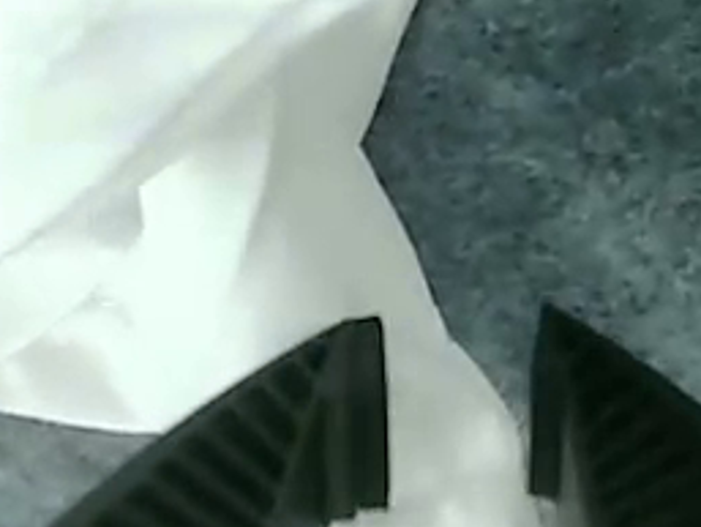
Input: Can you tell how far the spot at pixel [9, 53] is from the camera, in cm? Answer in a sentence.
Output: In camera coordinates, the spot at pixel [9, 53] has a depth of 9.9 cm.
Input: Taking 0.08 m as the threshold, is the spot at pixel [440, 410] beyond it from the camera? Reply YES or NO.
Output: YES
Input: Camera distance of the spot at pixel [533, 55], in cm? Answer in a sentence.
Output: From the lens, the spot at pixel [533, 55] is about 15.1 cm away.
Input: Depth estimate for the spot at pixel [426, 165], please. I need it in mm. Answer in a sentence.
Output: In camera coordinates, the spot at pixel [426, 165] has a depth of 159 mm.
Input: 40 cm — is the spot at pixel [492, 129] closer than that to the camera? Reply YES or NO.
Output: YES
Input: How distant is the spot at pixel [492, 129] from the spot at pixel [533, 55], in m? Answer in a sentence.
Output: Taking depth into account, the spot at pixel [533, 55] and the spot at pixel [492, 129] are 0.011 m apart.
